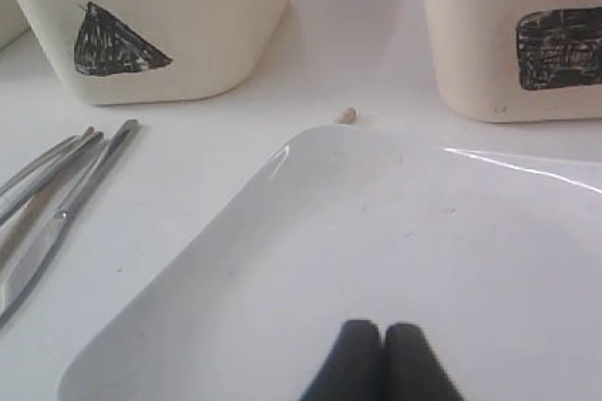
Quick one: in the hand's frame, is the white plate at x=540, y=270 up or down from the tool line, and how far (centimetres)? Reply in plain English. Go 8.7 centimeters down.
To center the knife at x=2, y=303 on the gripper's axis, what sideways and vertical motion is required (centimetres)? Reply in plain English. It's 20.0 centimeters left and 12.3 centimeters down in the gripper's frame.
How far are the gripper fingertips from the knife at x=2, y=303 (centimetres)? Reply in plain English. 33.1 centimeters from the fingertips.
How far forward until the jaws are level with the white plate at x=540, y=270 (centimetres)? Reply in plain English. 19.8 centimeters along the approach axis.
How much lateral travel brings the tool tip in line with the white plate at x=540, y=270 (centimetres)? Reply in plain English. 7.9 centimeters right, roughly.
